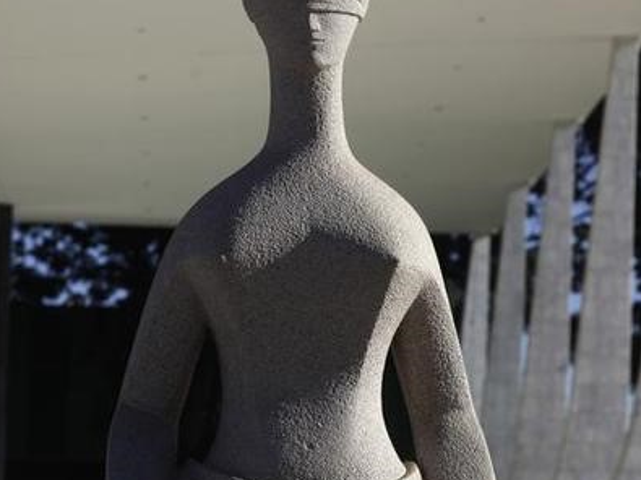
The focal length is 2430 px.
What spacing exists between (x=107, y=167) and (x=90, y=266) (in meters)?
16.2

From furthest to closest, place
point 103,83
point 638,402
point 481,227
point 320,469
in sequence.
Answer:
point 481,227, point 103,83, point 638,402, point 320,469

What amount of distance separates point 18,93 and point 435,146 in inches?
316

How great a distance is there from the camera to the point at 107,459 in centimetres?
659

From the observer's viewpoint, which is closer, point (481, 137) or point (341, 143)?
point (341, 143)

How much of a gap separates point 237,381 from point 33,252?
166ft

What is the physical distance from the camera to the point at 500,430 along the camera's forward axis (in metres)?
44.7

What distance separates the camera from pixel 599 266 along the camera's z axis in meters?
33.2

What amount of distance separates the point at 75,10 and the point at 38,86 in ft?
14.4

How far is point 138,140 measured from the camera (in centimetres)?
3789

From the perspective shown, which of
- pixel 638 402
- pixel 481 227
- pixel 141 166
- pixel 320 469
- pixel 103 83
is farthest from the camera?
pixel 481 227

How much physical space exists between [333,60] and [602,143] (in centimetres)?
2731

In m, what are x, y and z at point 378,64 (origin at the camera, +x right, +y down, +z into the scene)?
(0.79, -2.38, 32.83)

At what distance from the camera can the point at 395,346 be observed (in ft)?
22.3

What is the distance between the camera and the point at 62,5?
96.3 ft

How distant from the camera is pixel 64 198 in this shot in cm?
4396

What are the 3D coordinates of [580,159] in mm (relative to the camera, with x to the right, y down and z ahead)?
(5605, -1733, 52336)

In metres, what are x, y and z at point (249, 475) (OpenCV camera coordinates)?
(-0.19, 0.62, 6.39)

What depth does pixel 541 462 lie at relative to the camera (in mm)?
39017

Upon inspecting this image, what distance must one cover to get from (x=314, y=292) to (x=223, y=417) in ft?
1.40

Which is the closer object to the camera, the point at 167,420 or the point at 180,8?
the point at 167,420

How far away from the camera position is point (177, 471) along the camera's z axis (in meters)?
6.55

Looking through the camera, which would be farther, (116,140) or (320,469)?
(116,140)
